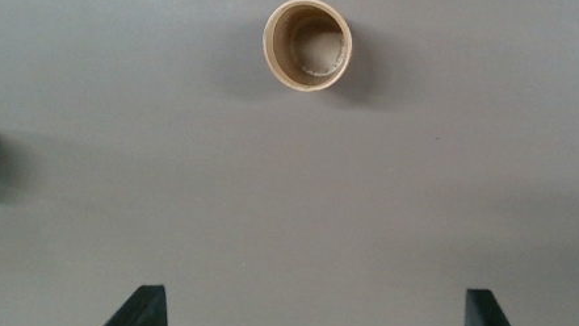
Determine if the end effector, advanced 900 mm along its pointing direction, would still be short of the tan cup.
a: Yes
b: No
b
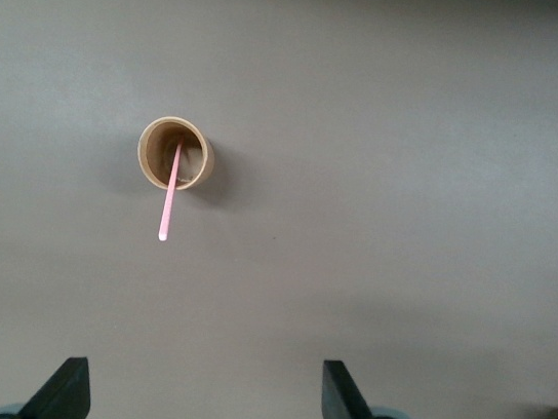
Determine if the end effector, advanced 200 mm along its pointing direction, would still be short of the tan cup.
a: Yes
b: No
a
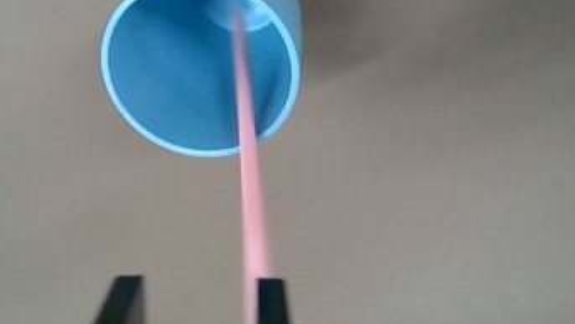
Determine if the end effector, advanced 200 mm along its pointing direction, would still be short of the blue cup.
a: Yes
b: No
b
